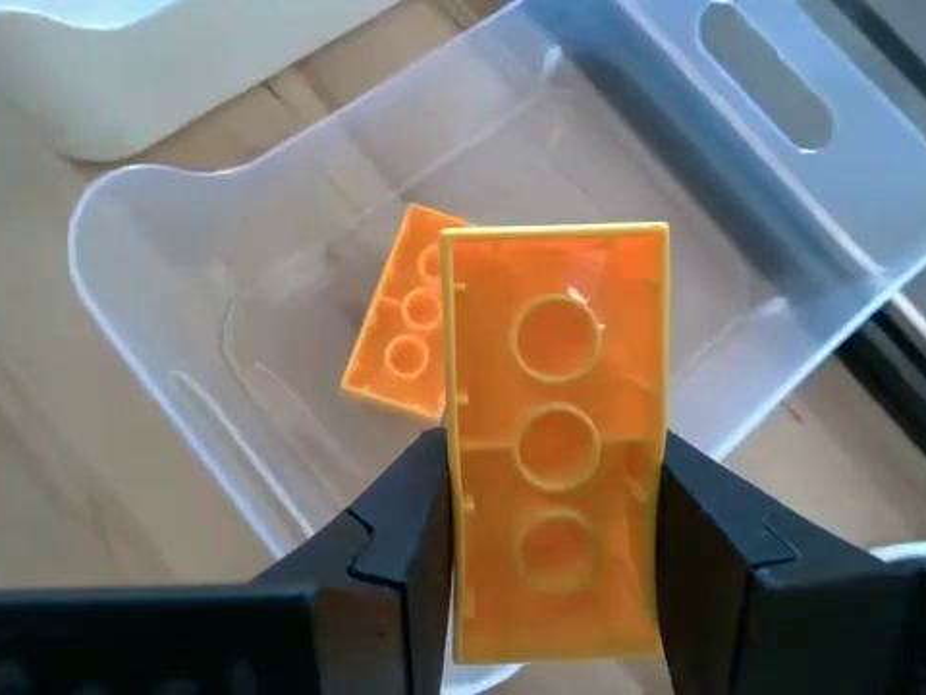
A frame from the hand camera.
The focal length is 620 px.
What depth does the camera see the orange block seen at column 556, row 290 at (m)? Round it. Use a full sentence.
The orange block seen at column 556, row 290 appears at a camera distance of 0.09 m.
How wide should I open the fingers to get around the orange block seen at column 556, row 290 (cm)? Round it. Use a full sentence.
To grasp the orange block seen at column 556, row 290, the gripper must open about 3 cm.
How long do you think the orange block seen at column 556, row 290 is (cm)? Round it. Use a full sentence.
Tip to tip, the orange block seen at column 556, row 290 measures about 6 cm.
